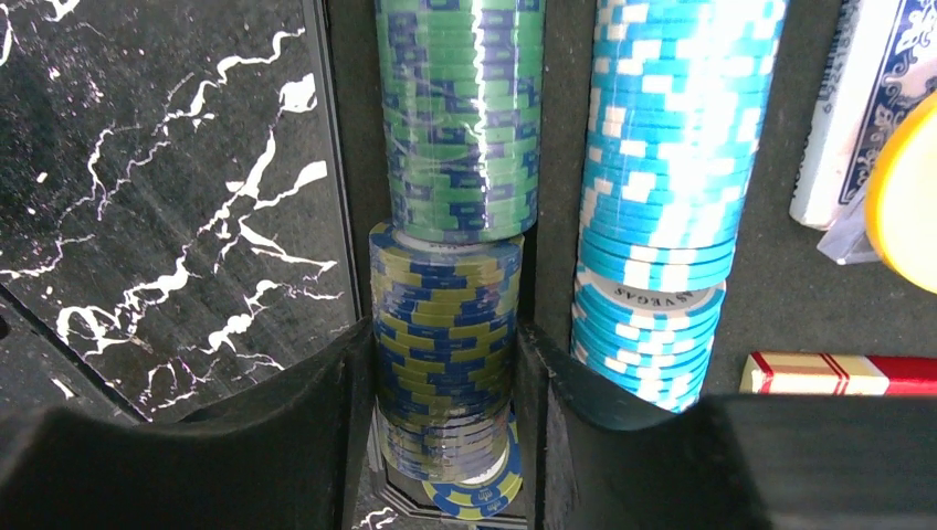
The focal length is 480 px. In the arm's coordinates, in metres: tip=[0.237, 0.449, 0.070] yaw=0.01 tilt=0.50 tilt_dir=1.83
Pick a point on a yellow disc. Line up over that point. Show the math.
Yellow disc: at (903, 181)
Spot straight below the gripper: (444, 326)
Error right in the picture ≈ 0.098 m
Error up in the picture ≈ 0.053 m
Picture right, in the arm's axes = (cos(yaw), sin(yaw)) = (cos(0.01), sin(0.01)) = (1.000, 0.010)
Picture up, in the arm's axes = (-sin(yaw), cos(yaw)) = (-0.010, 1.000)
Move = error right × picture right + error up × picture up = 0.098 × (1.000, 0.010) + 0.053 × (-0.010, 1.000) = (0.097, 0.054) m
New position = tip + move = (0.237, 0.449) + (0.097, 0.054) = (0.334, 0.503) m
Length of the move = √(0.097² + 0.054²) = 0.111 m
Lined up before the move (within 0.02 m)? 0.111 ≥ 0.02, so no
